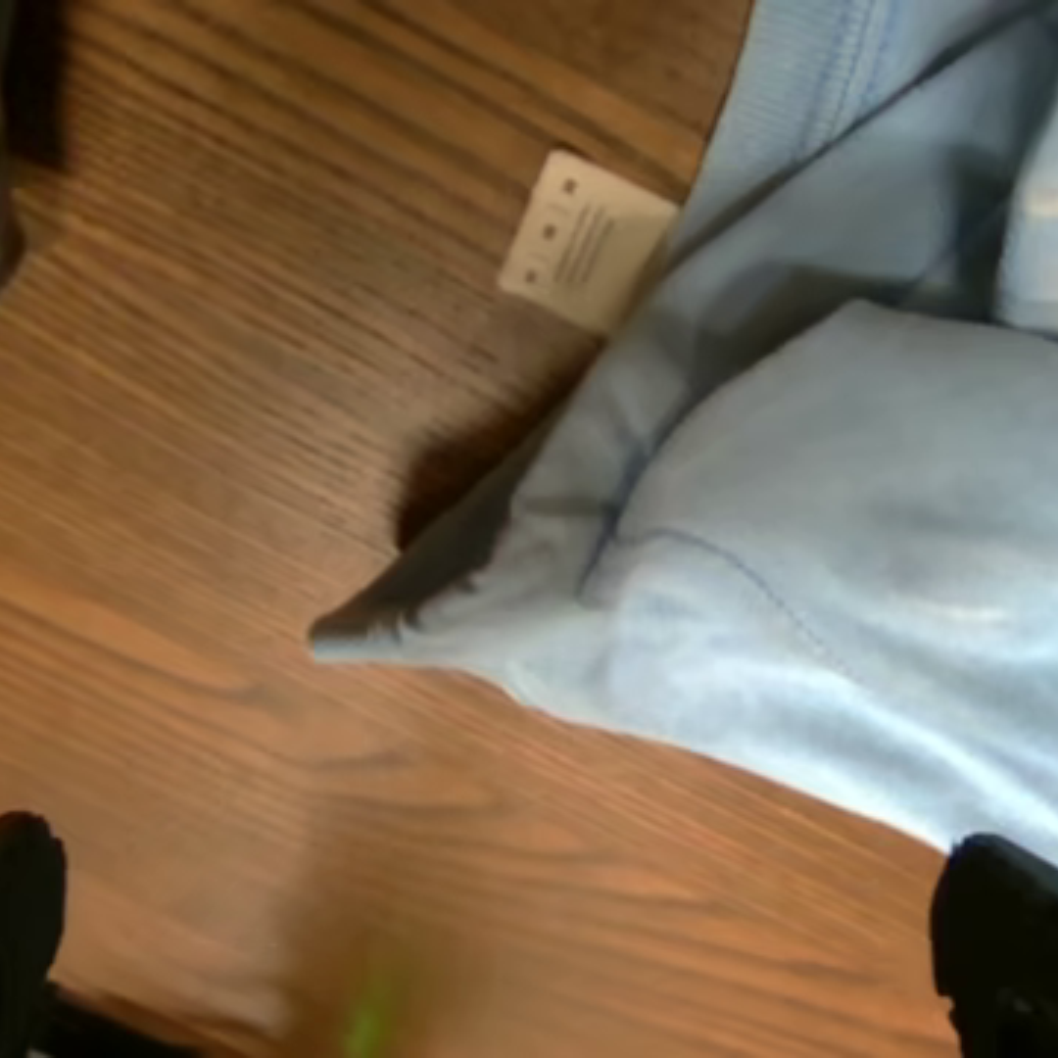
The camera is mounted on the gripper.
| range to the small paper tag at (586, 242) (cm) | 16.6 |
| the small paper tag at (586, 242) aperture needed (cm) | 2.3 |
